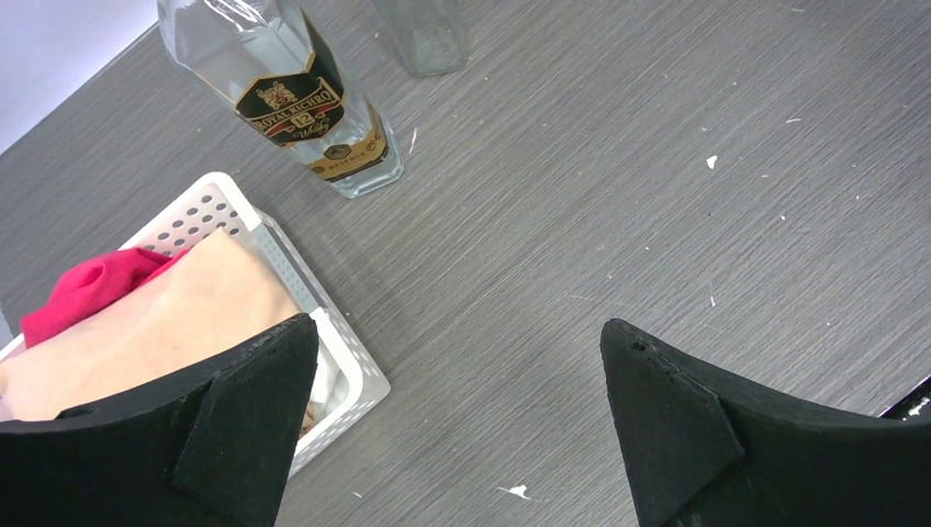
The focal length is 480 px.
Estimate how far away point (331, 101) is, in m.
0.290
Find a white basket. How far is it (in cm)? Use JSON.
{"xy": [211, 208], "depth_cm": 37.0}
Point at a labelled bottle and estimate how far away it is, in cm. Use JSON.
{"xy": [250, 44], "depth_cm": 23.7}
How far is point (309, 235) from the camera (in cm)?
41.7
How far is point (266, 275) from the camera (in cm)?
34.4
